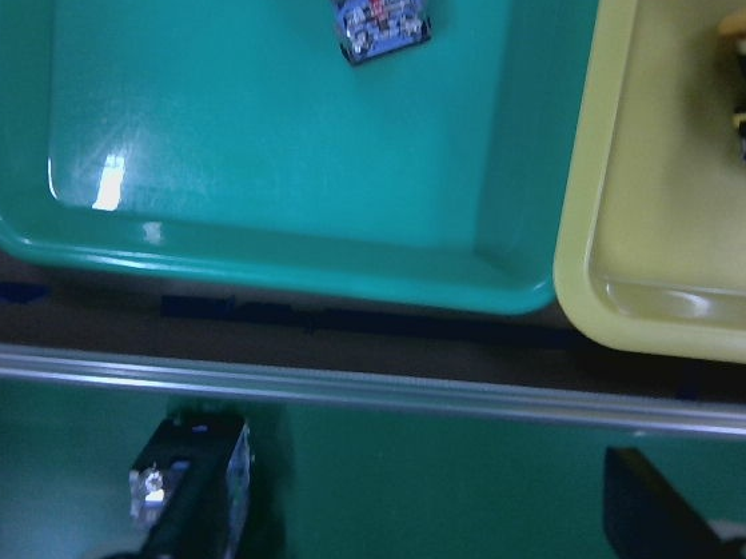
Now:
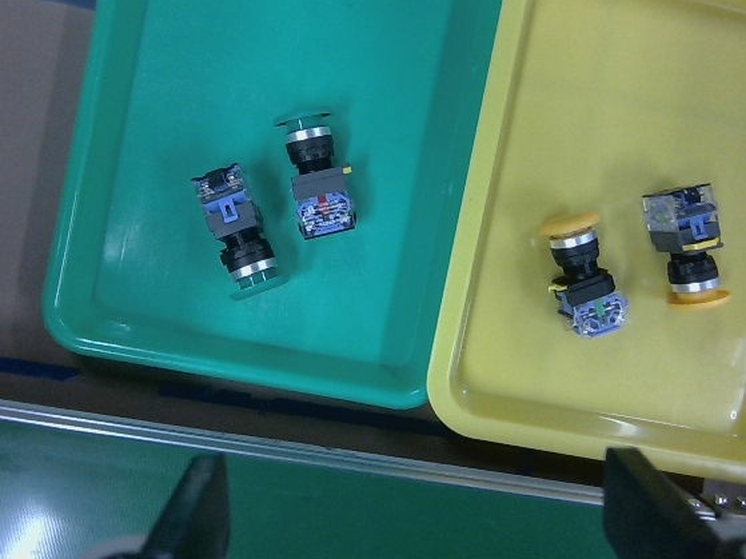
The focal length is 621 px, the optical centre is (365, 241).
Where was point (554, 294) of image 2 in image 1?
[741, 129]
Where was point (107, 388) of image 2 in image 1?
[89, 311]
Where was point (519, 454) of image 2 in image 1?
[686, 368]
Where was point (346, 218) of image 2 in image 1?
[415, 24]
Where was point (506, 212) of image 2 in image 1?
[662, 5]
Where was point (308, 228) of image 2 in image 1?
[357, 47]
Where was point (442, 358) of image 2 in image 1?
[576, 235]
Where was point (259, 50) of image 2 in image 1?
out of view
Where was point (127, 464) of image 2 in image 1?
[111, 423]
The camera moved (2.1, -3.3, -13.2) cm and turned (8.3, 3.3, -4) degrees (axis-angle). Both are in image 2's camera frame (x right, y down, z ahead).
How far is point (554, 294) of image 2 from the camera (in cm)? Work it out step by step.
Match in image 1: (741, 129)
Lens distortion: small
Without the rotation = (741, 129) rotated by (-8.3, -3.3, 4) degrees = (693, 246)
Shift in x = 693 - 554 = 139 px
Pixels from centre = 693 - 365 = 328 px
Depth = (focal length * move right - pixels from centre * move ahead) / shift = (621 * 2.1 - 328 * (-13.2)) / 139 = (1304.1 - (-4329.6)) / 139 = 5633.7 / 139 = 40.5 cm
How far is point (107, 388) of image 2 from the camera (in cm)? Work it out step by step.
Match in image 1: (89, 311)
Lens distortion: small
Without the rotation = (89, 311) rotated by (-8.3, -3.3, 4) degrees = (29, 386)
Shift in x = 29 - 107 = -78 px
Pixels from centre = 29 - 365 = -336 px
Depth = (focal length * move right - pixels from centre * move ahead) / shift = (621 * 2.1 - (-336) * (-13.2)) / (-78) = (1304.1 - 4435.2) / (-78) = -3131.1 / (-78) = 40.1 cm
